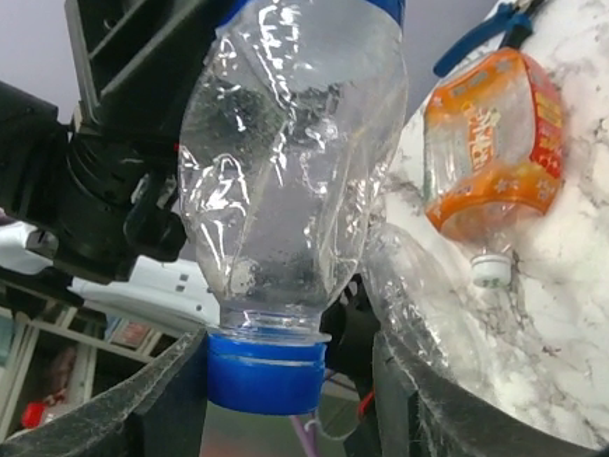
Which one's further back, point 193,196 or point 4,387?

Point 4,387.

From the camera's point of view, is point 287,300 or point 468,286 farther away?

Point 468,286.

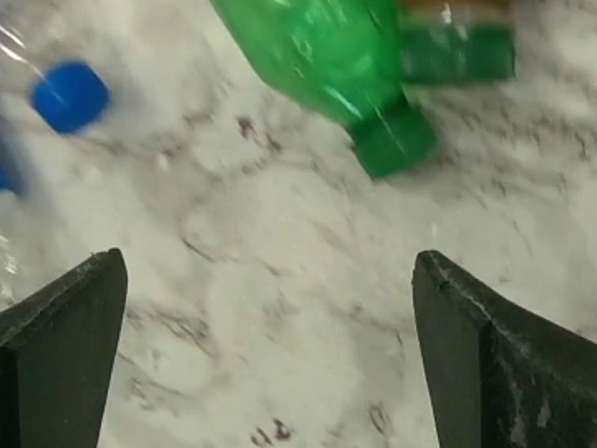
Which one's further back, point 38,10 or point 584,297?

Point 38,10.

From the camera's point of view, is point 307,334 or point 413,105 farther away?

Point 307,334.

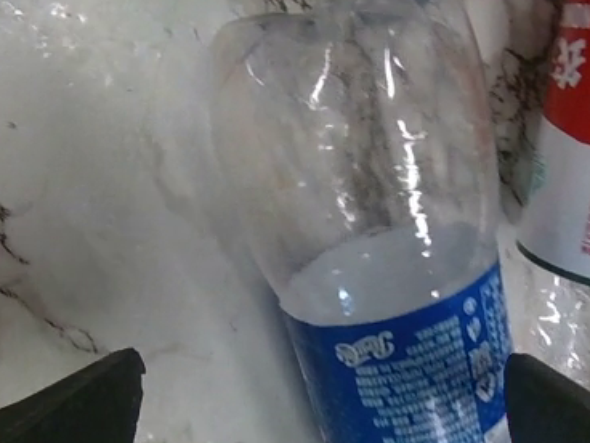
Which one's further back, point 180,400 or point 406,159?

Point 180,400.

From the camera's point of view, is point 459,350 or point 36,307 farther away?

Point 36,307.

